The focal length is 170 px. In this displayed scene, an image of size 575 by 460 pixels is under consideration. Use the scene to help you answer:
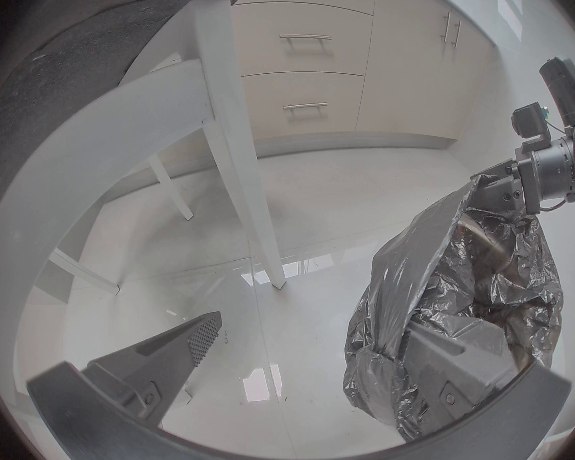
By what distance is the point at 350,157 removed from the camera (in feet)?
2.27

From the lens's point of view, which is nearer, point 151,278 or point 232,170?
point 232,170

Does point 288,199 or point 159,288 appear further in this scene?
point 288,199

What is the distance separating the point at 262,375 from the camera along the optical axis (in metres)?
0.27

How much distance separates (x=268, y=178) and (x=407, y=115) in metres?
0.68

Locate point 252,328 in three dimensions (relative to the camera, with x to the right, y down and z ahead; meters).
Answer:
(-0.076, 0.210, 0.333)

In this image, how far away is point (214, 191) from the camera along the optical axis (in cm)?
59.4

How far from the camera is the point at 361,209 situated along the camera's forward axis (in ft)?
1.67

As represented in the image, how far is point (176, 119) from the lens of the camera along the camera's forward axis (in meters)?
0.07

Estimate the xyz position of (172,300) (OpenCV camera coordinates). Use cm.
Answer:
(-29.5, 17.8, 36.9)

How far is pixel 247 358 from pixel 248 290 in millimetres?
151

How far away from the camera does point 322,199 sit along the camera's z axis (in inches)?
21.35

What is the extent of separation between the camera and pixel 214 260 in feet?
1.42

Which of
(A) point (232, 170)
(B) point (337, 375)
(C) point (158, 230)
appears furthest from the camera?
(C) point (158, 230)

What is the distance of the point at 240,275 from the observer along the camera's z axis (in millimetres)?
406

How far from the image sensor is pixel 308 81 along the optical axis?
1.454 ft

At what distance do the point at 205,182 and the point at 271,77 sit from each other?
1.450 feet

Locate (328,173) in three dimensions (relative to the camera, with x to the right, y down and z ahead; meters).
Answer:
(0.157, -0.218, 0.623)

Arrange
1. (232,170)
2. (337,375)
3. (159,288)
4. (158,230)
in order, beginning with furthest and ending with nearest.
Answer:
(158,230) > (159,288) > (337,375) > (232,170)

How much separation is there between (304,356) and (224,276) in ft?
0.85

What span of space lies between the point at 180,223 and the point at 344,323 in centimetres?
55.7

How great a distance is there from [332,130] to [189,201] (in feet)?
1.99

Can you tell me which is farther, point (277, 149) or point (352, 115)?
point (277, 149)
